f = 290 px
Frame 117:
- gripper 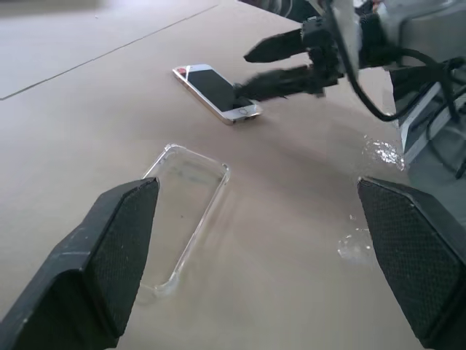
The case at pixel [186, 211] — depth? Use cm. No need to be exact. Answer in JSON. {"result_cm": 21}
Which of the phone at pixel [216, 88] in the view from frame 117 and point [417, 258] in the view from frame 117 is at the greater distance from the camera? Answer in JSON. {"result": "phone at pixel [216, 88] in the view from frame 117"}
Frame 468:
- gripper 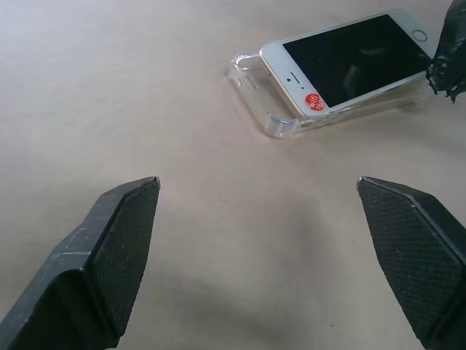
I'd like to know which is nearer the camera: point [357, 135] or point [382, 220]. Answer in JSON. {"result": "point [382, 220]"}
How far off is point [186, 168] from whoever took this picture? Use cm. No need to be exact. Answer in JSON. {"result_cm": 13}
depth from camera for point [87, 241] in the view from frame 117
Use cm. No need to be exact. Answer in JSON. {"result_cm": 6}
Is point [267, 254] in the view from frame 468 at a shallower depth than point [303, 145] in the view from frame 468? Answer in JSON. {"result": true}
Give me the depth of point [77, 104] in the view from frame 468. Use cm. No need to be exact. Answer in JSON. {"result_cm": 14}
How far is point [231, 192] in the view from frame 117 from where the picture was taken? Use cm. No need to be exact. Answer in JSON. {"result_cm": 23}
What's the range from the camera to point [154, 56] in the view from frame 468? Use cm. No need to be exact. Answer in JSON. {"result_cm": 17}
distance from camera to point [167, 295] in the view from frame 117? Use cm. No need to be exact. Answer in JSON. {"result_cm": 16}
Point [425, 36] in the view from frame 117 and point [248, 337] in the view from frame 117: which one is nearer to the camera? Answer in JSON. {"result": "point [248, 337] in the view from frame 117"}
